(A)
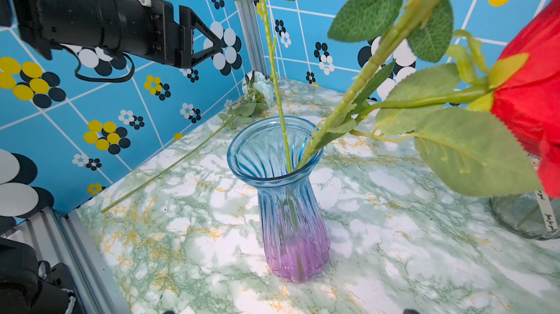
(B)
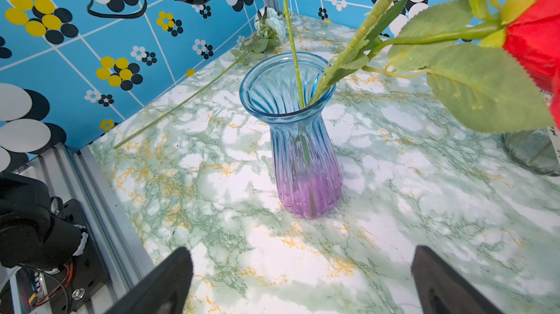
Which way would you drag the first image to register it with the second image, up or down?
up

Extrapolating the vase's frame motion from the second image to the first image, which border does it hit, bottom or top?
bottom

